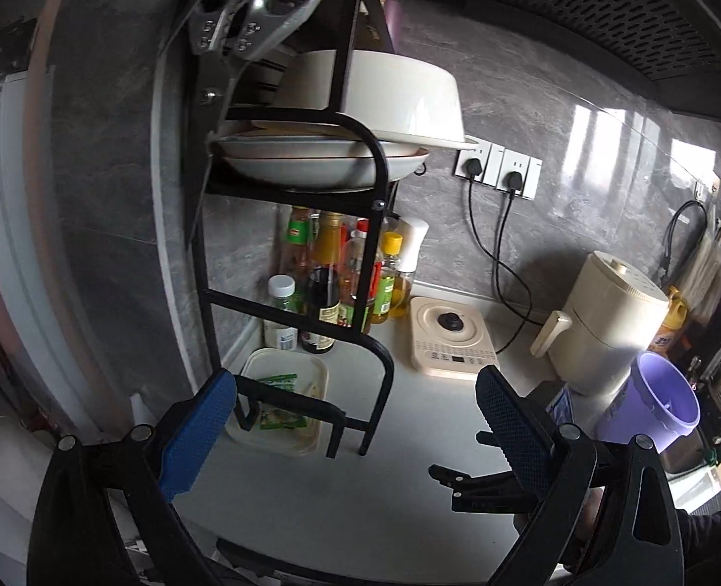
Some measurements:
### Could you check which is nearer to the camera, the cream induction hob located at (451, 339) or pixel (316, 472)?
pixel (316, 472)

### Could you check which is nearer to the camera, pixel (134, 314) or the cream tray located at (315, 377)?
pixel (134, 314)

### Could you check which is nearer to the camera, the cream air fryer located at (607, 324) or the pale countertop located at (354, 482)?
the pale countertop

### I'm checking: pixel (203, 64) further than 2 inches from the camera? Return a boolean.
true

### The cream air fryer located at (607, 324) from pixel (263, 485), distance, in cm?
60.1 centimetres

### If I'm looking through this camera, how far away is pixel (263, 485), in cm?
30.0 centimetres

